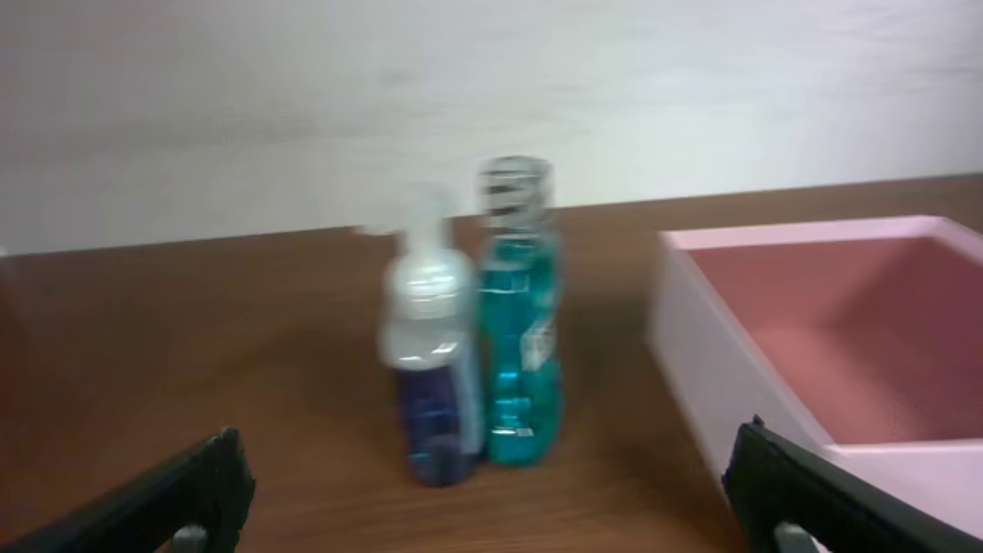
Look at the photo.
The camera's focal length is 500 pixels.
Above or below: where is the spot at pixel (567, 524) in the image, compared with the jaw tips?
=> below
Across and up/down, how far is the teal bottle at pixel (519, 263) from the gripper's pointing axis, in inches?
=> right 0.5 inches, then down 1.2 inches
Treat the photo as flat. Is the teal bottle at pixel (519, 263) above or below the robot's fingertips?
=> above
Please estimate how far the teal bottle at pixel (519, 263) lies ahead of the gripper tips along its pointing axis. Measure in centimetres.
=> 15.5 centimetres
